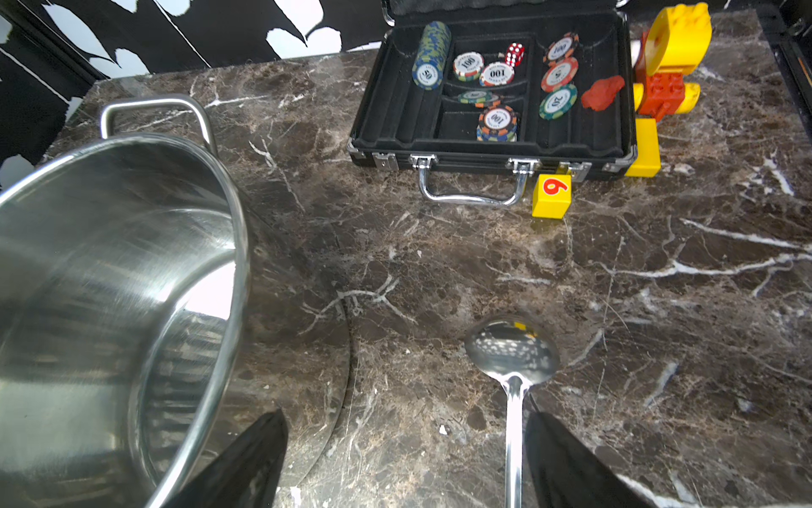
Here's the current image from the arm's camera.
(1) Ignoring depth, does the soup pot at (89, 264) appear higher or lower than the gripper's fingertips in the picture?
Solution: higher
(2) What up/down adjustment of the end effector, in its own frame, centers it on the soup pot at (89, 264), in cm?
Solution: 2.0 cm down
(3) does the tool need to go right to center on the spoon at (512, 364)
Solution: yep
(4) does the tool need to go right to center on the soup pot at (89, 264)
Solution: nope
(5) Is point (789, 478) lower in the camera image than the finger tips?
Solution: yep
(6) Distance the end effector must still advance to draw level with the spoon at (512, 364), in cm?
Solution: 9.7 cm
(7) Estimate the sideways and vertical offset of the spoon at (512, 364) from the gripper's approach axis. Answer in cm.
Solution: 8.1 cm right, 7.2 cm down
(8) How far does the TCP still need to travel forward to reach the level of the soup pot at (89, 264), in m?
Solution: 0.146 m
